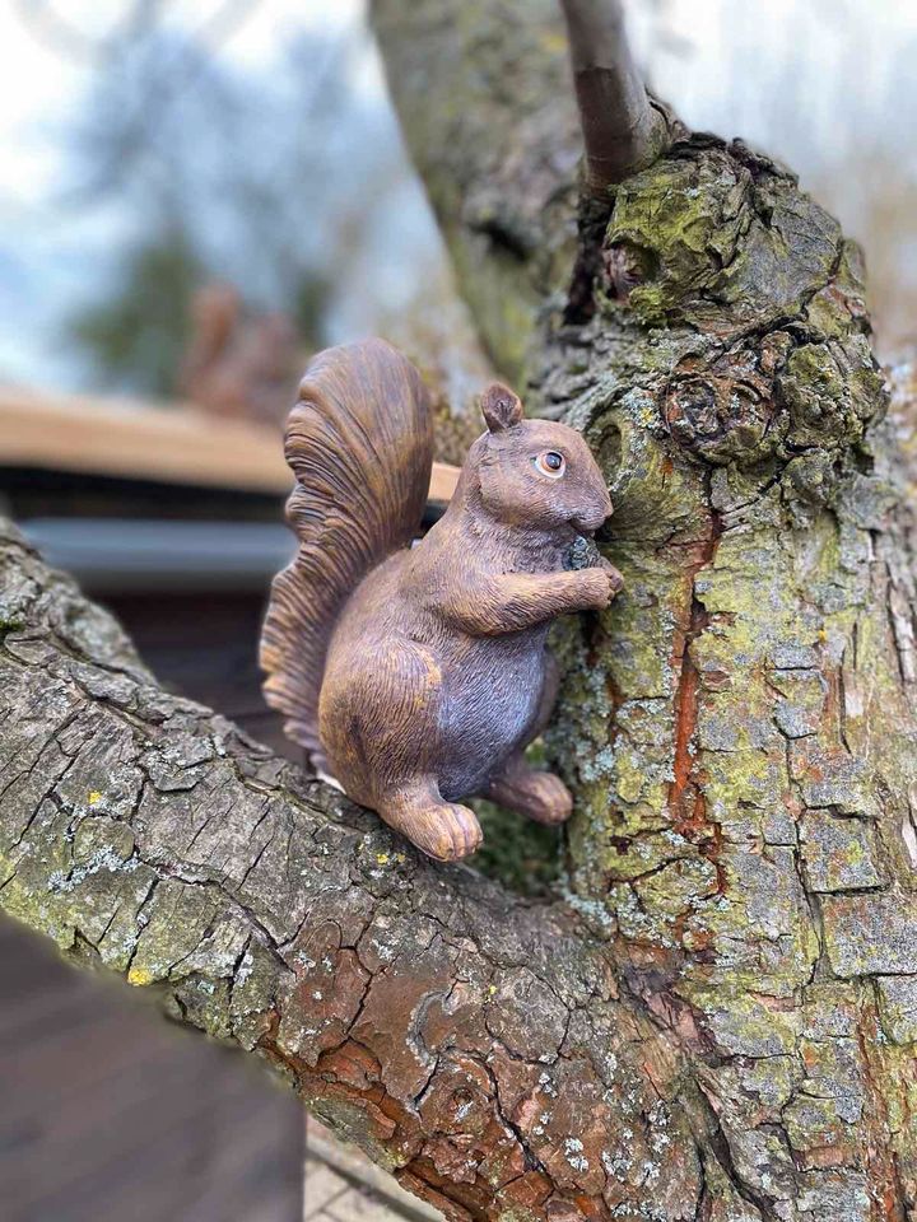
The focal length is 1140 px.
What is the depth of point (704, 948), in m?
0.43
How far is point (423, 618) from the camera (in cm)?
42.4
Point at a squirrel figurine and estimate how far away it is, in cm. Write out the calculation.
Pixel: (433, 603)
Endpoints: (403, 355), (441, 859)
Apparent size = √((441 - 403)² + (859 - 355)²) = 505 px
Real size ≈ 19.0 cm
Distance = focal length × real size / apparent size = 1140 × 19.0 / 505 = 42.9 cm
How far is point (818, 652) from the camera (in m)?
0.45
